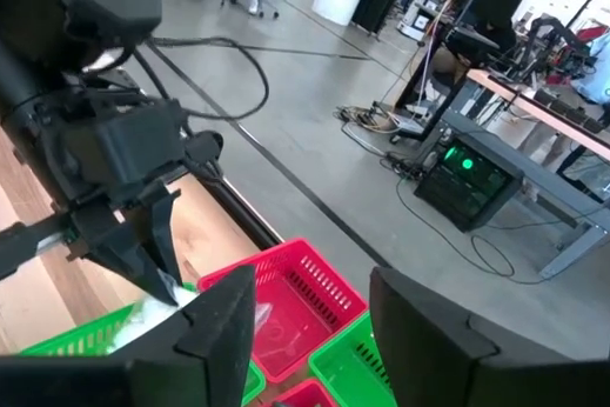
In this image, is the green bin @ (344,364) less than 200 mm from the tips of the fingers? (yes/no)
no
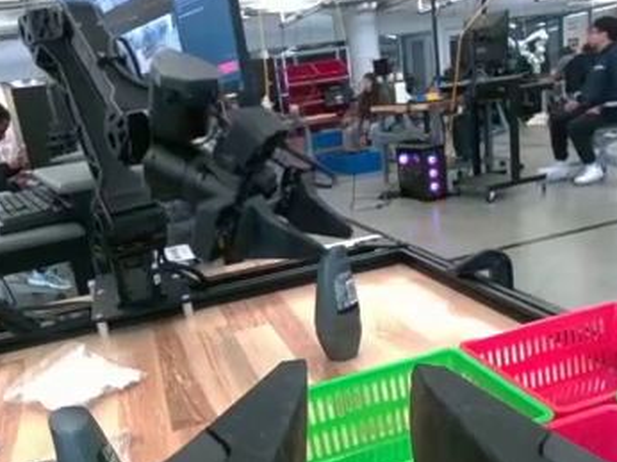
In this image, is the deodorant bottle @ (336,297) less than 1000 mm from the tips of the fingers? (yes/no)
yes
